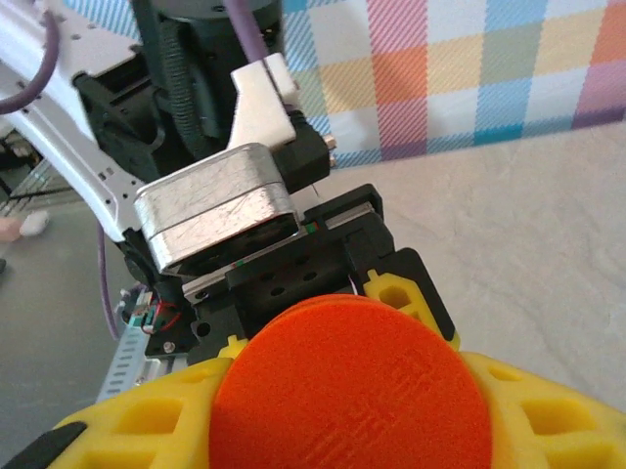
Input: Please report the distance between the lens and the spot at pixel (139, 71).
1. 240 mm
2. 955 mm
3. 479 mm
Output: 1. 240 mm
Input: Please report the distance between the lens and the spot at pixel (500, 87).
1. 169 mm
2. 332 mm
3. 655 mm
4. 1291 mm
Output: 3. 655 mm
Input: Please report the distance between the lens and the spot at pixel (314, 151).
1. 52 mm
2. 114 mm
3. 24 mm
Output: 2. 114 mm
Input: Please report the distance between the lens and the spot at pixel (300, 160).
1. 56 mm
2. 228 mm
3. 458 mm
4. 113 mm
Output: 4. 113 mm
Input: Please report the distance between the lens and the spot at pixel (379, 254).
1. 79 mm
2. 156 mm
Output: 2. 156 mm
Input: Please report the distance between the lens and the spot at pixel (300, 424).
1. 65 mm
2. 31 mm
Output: 1. 65 mm
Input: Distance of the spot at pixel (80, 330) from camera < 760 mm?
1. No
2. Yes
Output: 2. Yes
